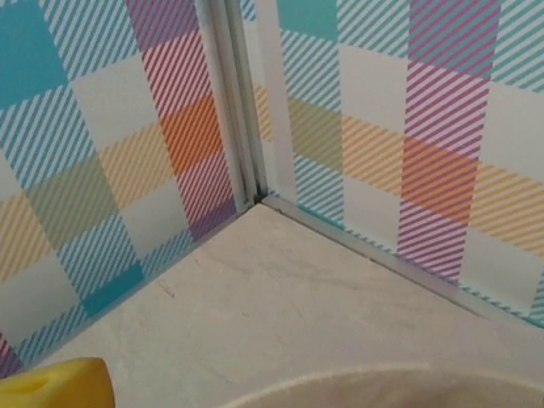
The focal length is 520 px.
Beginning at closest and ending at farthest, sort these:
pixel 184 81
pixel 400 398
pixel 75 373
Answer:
pixel 75 373 → pixel 400 398 → pixel 184 81

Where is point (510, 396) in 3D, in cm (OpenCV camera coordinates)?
(8.4, 6.8, 17.6)

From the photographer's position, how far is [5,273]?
582 millimetres

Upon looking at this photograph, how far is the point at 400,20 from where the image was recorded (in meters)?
0.478

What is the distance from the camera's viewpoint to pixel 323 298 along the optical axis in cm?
60.2

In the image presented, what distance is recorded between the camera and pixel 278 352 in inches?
21.79

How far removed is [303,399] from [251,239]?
0.508 metres

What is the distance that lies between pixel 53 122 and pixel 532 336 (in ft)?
1.805

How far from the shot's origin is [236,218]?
80.8 centimetres

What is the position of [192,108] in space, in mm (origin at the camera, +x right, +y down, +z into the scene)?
(-102, -125, 678)

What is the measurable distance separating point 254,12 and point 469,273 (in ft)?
1.316

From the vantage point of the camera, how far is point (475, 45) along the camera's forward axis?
437 millimetres

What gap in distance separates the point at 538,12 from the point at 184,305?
0.478 meters

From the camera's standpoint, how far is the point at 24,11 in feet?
1.599

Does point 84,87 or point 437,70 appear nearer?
point 437,70

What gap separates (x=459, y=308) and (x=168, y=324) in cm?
33.0

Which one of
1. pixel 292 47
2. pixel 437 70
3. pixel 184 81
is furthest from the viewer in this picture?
pixel 184 81

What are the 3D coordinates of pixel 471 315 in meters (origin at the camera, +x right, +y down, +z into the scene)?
(0.221, 0.124, 0.556)

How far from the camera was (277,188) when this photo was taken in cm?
77.9

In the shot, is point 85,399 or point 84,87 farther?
point 84,87

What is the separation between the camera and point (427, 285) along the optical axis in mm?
615

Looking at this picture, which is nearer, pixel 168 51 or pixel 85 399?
pixel 85 399

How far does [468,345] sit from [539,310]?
0.093m
